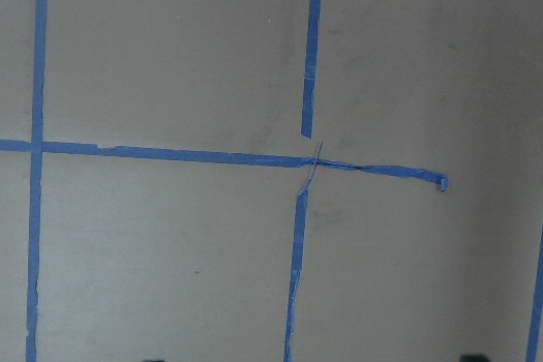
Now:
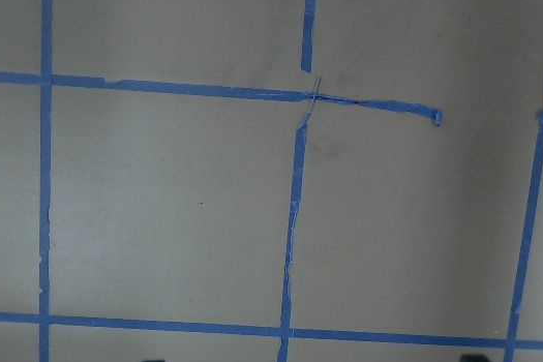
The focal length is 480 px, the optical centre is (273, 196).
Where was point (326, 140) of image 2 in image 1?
[327, 206]
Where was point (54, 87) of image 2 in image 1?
[45, 154]
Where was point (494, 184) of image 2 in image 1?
[503, 251]
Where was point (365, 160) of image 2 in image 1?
[368, 227]
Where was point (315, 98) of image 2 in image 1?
[316, 164]
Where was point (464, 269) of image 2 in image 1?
[474, 339]
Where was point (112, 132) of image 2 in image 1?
[104, 200]
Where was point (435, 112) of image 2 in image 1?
[441, 177]
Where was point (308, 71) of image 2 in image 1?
[309, 137]
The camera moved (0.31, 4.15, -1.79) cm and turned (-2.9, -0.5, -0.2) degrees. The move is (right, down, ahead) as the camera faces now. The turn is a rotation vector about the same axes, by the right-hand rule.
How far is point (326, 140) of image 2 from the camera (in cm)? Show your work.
Match in image 1: (327, 206)
Lens distortion: small
Corrected for the turn = (327, 206) rotated by (2.9, 0.5, 0.2) degrees = (331, 182)
Disparity in y = 182 - 140 = 42 px
Pixels from centre = 182 - 196 = -14 px
Depth = (focal length * move down - pixels from centre * move ahead) / disparity = (480 * 4.15 - (-14) * (-1.79)) / 42 = (1992 - 25.06) / 42 = 1966.94 / 42 = 46.8 cm
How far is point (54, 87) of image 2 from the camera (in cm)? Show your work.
Match in image 1: (45, 154)
Lens distortion: small
Corrected for the turn = (45, 154) rotated by (2.9, 0.5, 0.2) degrees = (49, 129)
Disparity in y = 129 - 87 = 42 px
Pixels from centre = 129 - 196 = -67 px
Depth = (focal length * move down - pixels from centre * move ahead) / disparity = (480 * 4.15 - (-67) * (-1.79)) / 42 = (1992 - 119.93) / 42 = 1872.07 / 42 = 44.6 cm
